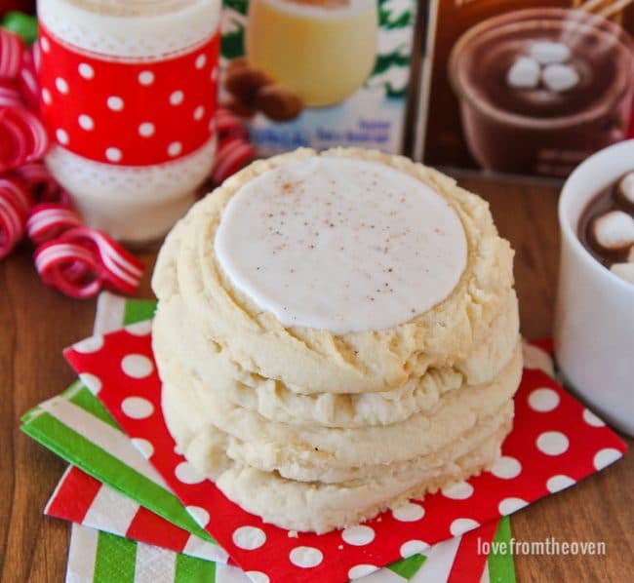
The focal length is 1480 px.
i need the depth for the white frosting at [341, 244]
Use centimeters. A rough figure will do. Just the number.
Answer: 38
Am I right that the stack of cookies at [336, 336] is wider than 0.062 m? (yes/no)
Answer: yes
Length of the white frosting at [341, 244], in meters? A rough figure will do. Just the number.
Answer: 0.06
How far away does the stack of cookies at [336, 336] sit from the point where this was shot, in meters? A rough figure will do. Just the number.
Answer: 0.36
